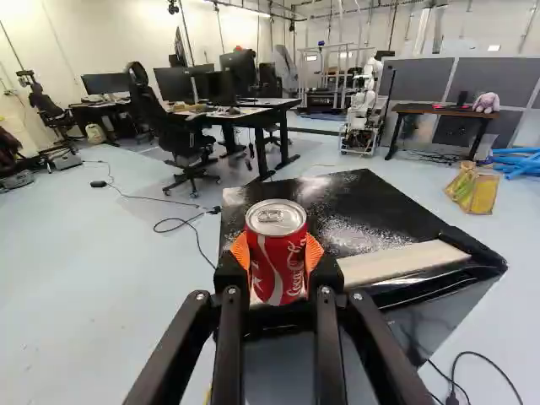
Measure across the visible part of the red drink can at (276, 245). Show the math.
Physical span ≈ 11.2 cm
Endpoints: (276, 199), (276, 305)
Span in pixels = 305 - 199 = 106 px
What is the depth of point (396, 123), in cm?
265.0
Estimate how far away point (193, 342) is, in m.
0.113
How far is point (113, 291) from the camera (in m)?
1.220
